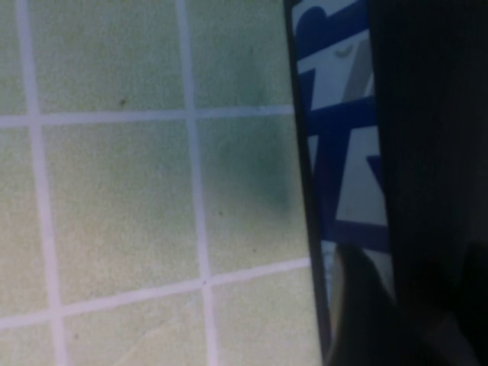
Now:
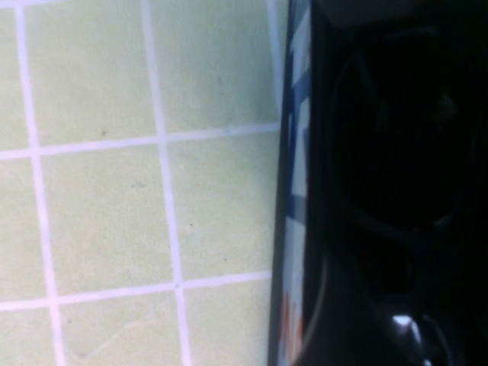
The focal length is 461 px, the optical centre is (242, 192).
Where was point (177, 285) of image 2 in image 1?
[204, 282]
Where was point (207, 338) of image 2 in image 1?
[234, 338]
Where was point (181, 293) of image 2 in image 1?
[208, 290]
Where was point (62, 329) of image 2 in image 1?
[67, 346]
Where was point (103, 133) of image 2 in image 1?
[122, 102]
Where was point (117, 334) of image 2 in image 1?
[135, 345]
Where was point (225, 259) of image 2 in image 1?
[254, 250]
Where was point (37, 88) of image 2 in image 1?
[38, 35]
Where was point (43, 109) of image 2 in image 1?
[44, 64]
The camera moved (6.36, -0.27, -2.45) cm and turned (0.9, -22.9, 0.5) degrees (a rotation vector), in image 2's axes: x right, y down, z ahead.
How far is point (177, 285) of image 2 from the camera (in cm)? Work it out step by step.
Match in image 1: (204, 282)
Lens distortion: small
With the camera's turn undone = (204, 282) rotated by (-0.9, 22.9, -0.5) degrees = (395, 294)
Disparity in x = 395 - 177 = 218 px
Pixels from centre = 395 - 242 = 153 px
Depth = (focal length · move right - pixels from centre · move ahead) / disparity = (461 · 6.36 - 153 · (-2.45)) / 218 = (2931.96 - (-374.85)) / 218 = 3306.81 / 218 = 15.2 cm
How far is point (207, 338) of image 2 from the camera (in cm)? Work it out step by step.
Match in image 1: (234, 338)
Lens distortion: small
With the camera's turn undone = (234, 338) rotated by (-0.9, 22.9, -0.5) degrees = (429, 357)
Disparity in x = 429 - 207 = 222 px
Pixels from centre = 429 - 242 = 187 px
Depth = (focal length · move right - pixels from centre · move ahead) / disparity = (461 · 6.36 - 187 · (-2.45)) / 222 = (2931.96 - (-458.15)) / 222 = 3390.11 / 222 = 15.3 cm
